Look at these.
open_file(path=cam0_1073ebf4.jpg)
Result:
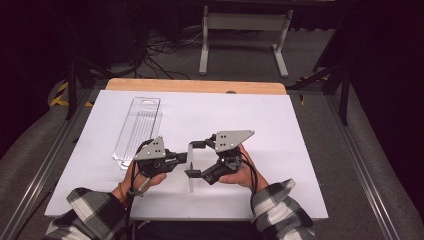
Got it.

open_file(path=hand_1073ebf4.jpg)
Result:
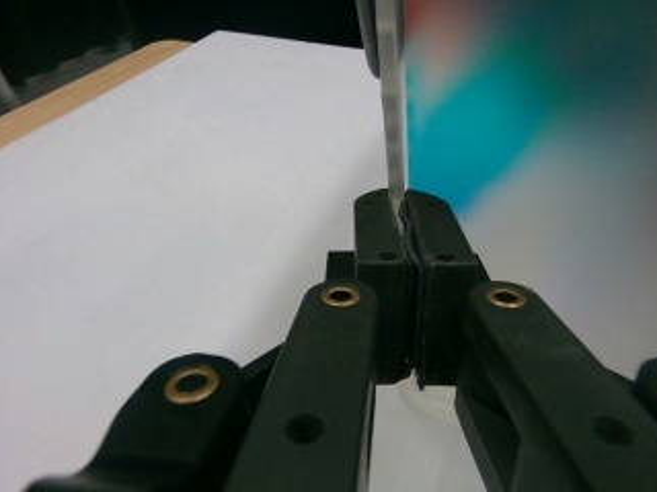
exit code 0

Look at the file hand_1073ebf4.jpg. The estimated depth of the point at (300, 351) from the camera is 64 mm.
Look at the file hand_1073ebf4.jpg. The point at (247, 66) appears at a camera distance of 474 mm.
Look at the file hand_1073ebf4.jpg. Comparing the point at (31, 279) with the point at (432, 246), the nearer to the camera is the point at (432, 246).
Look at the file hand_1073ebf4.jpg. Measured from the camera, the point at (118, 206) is 316 mm away.
